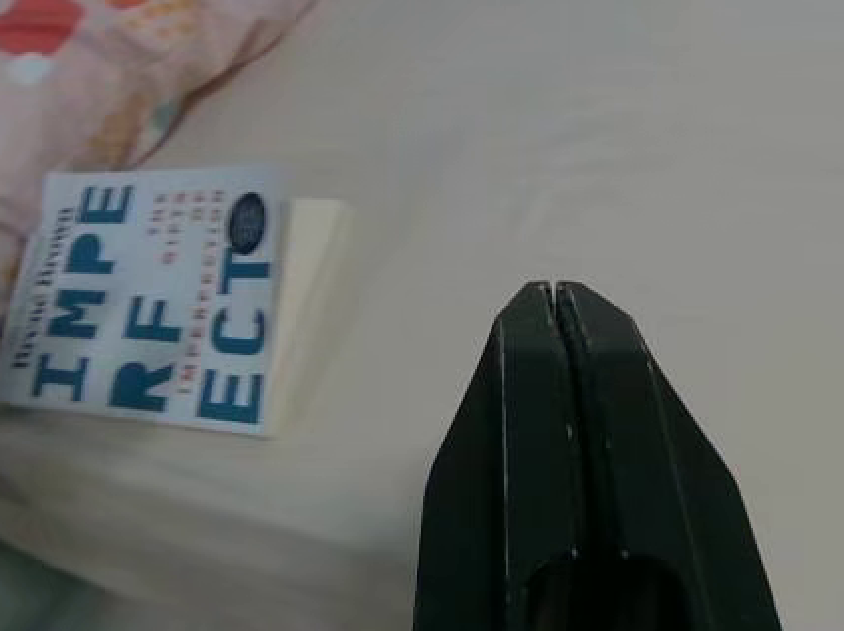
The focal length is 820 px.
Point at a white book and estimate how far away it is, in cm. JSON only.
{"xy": [171, 300], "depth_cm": 45.3}
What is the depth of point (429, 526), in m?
0.070
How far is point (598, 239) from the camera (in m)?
0.426
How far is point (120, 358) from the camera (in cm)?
45.0
